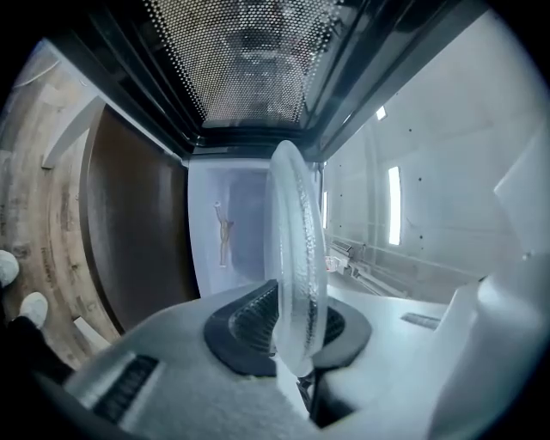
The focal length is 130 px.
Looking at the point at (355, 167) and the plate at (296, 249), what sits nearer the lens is the plate at (296, 249).
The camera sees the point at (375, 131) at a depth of 2.52 m.
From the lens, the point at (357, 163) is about 3.38 m away.
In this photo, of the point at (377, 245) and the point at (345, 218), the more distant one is the point at (345, 218).
